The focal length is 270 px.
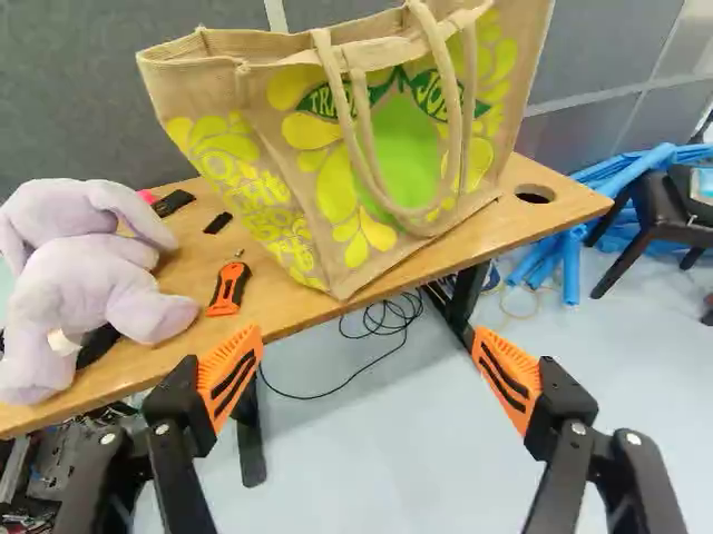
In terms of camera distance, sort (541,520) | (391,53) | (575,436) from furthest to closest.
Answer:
1. (391,53)
2. (575,436)
3. (541,520)

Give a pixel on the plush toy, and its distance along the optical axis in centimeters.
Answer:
[94, 278], 31.8 centimeters

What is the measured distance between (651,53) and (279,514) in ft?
7.76

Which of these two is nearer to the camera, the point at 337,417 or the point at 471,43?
the point at 471,43

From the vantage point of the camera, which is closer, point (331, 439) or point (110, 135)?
point (110, 135)

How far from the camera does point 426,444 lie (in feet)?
2.82

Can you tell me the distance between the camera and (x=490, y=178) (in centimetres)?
52.9

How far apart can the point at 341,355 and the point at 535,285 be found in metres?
0.93

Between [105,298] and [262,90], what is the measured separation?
0.31m

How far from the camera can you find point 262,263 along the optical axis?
46.6 cm

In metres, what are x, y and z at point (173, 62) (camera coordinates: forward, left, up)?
(0.240, 0.177, 0.197)

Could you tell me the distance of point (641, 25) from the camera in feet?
3.44

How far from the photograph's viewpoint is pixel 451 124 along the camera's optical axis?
346 mm

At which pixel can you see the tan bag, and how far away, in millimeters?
(399, 144), 414 millimeters

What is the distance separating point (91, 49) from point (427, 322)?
1.27 meters

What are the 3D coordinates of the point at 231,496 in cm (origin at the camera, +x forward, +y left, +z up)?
(79.7, 40.8, -66.2)

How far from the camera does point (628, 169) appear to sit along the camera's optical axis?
3.429 feet

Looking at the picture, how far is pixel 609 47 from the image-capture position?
106.5cm

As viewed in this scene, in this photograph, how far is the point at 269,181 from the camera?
32.7cm
